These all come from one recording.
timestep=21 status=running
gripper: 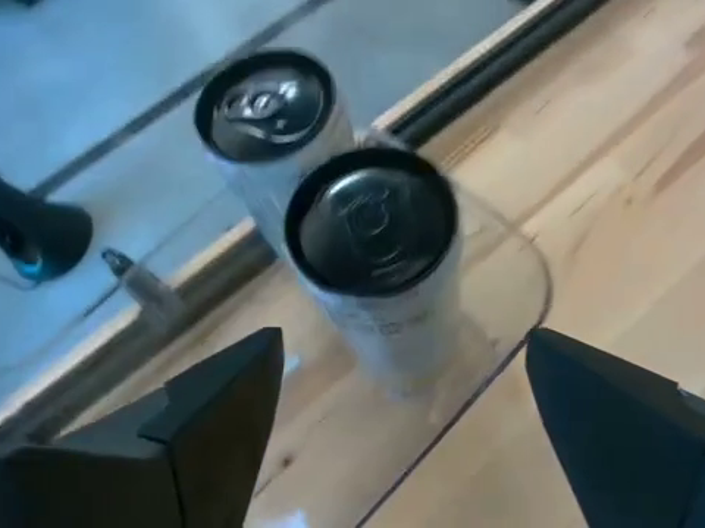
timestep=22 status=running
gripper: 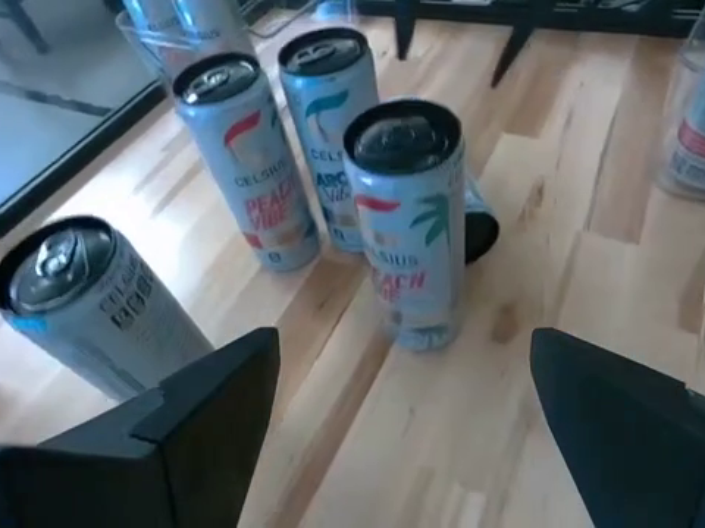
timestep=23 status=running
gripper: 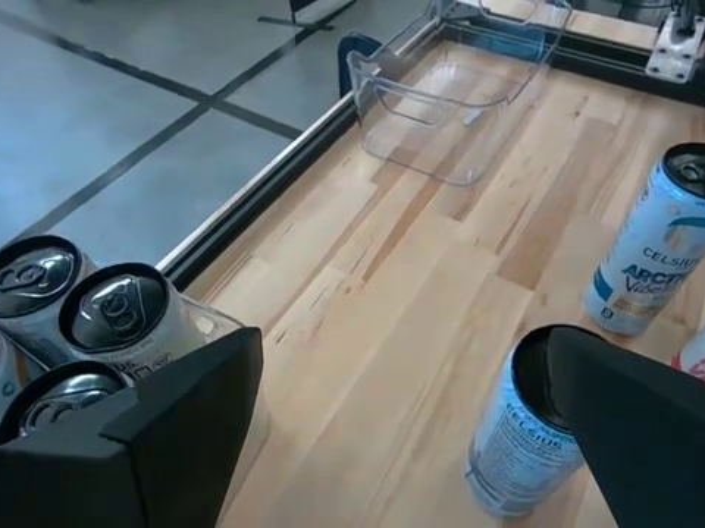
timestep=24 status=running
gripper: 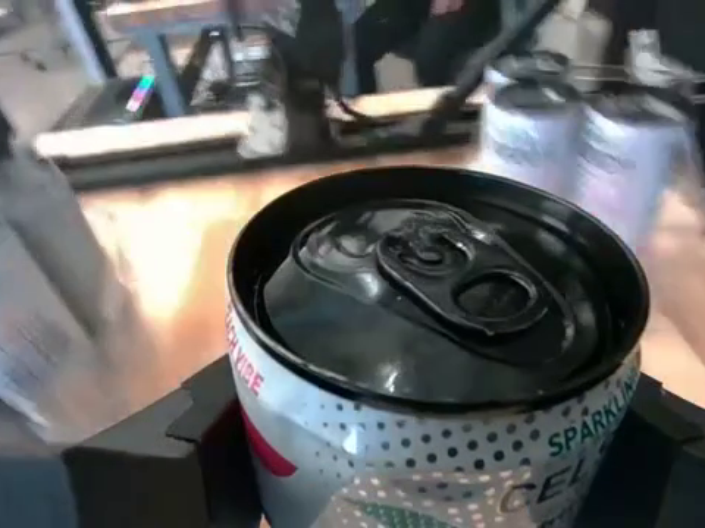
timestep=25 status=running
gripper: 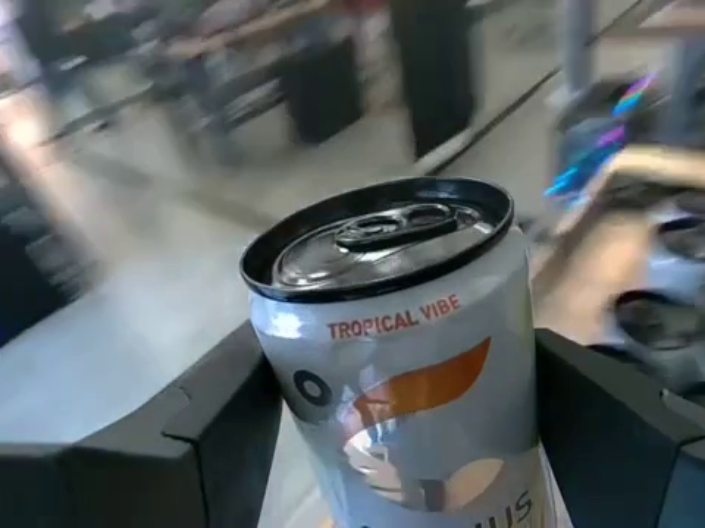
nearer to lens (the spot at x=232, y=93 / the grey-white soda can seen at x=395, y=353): the grey-white soda can seen at x=395, y=353
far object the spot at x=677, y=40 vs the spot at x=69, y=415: the spot at x=69, y=415
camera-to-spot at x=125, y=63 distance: 3878 mm
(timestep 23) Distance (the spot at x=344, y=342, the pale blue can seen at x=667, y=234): 249 mm
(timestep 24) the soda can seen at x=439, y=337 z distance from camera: 64 mm
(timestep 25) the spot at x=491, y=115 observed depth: 3225 mm
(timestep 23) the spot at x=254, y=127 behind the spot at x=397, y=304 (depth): 1618 mm
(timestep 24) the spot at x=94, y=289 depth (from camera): 309 mm
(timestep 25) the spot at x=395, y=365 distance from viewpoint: 80 mm
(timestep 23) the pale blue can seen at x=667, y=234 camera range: 299 mm
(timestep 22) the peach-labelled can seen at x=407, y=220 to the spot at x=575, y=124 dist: 303 mm
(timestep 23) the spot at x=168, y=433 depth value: 67 mm
